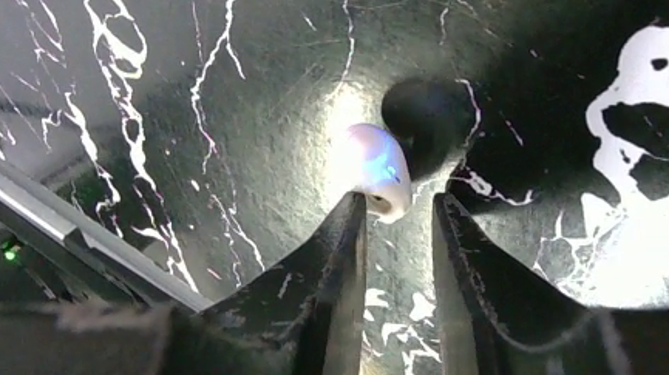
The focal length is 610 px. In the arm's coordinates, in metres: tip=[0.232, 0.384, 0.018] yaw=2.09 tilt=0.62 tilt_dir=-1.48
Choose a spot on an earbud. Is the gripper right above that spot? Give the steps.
Earbud: at (370, 167)
Going straight down, the gripper lands at: (397, 202)
Error right in the picture ~ -0.005 m
Error up in the picture ~ 0.011 m
Picture right, in the arm's axes = (cos(yaw), sin(yaw)) = (cos(2.09), sin(2.09)) = (-0.496, 0.868)
Picture up, in the arm's axes = (-sin(yaw), cos(yaw)) = (-0.868, -0.496)
Move = error right * picture right + error up * picture up = -0.005 * (-0.496, 0.868) + 0.011 * (-0.868, -0.496) = (-0.007, -0.010) m
New position = tip + move = (0.232, 0.384) + (-0.007, -0.010) = (0.225, 0.374) m
Distance to move = sqrt((-0.007)**2 + (-0.010)**2) = 0.012 m
Lined up (within 0.02 m)? 0.012 < 0.02, so yes
